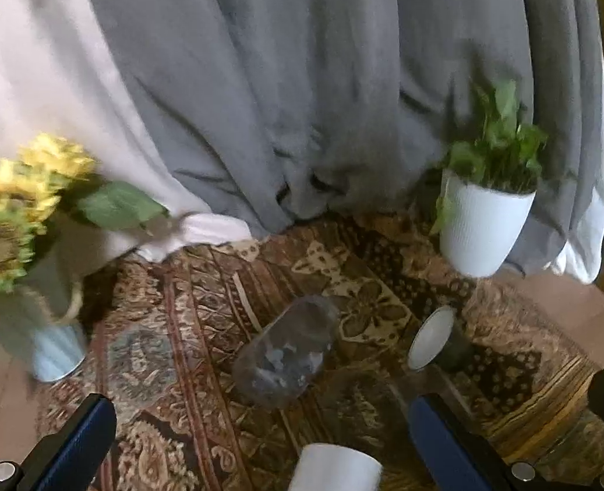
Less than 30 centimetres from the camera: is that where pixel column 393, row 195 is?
no
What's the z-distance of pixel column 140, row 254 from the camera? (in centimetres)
50 centimetres
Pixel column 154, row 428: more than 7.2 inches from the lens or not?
yes
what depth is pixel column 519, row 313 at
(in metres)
0.43 metres
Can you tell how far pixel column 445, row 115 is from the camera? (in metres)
0.51 metres
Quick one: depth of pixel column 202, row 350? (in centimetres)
40 centimetres
